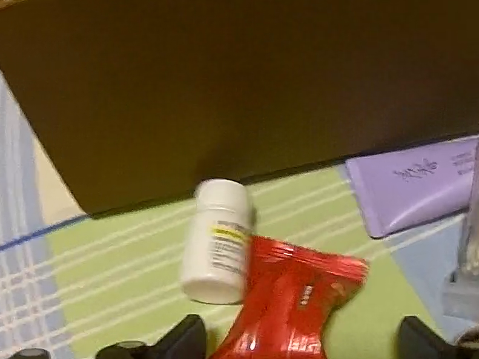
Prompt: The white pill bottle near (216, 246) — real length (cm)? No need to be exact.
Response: 5 centimeters

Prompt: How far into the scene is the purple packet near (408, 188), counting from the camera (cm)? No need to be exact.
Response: 21 centimeters

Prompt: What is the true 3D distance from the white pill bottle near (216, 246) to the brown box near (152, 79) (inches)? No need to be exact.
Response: 3 inches

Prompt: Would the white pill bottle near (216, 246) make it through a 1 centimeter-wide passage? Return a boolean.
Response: false

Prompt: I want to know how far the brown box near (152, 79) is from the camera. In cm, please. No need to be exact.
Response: 14 centimeters

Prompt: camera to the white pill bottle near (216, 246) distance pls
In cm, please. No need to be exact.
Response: 17 centimeters

